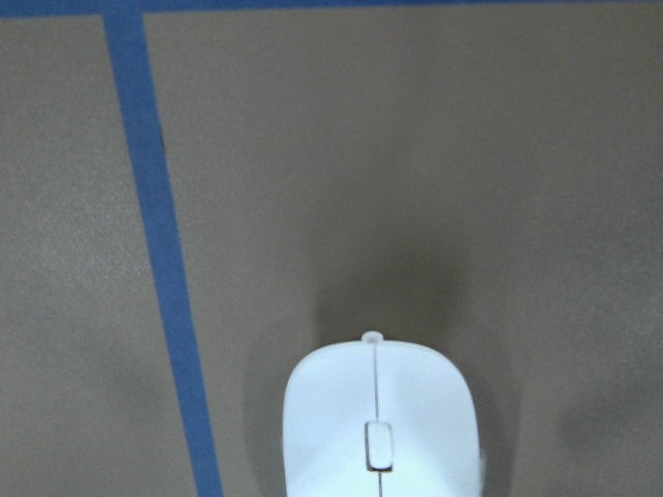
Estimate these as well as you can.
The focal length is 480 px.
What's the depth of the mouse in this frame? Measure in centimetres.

Roughly 13.6 cm.

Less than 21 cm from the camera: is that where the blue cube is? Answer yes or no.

Not visible.

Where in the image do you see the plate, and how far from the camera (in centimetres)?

Not in this picture.

